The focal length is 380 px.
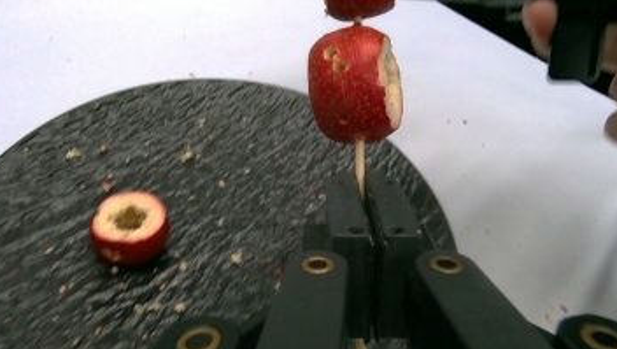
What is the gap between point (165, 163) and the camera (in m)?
0.20

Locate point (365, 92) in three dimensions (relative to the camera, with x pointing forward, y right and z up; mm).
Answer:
(80, 12, 17)

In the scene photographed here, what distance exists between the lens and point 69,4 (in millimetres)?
305

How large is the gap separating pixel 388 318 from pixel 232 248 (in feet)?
0.36

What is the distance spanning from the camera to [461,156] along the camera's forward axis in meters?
0.27

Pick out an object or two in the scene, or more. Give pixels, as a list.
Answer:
- skewer (358, 160)

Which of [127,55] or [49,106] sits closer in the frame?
[49,106]

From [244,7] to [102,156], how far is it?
0.23 m

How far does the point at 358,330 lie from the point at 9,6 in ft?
1.15

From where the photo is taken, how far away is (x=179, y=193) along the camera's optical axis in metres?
0.19

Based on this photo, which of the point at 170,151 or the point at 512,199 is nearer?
the point at 170,151

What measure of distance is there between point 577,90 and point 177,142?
0.39 metres

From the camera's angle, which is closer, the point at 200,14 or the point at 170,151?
the point at 170,151

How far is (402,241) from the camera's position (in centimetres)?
7.2

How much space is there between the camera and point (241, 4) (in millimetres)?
365

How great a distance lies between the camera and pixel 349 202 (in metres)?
0.09

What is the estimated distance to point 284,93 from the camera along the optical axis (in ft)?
0.78

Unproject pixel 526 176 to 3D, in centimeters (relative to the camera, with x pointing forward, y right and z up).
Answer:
(26.4, 15.5, -0.1)
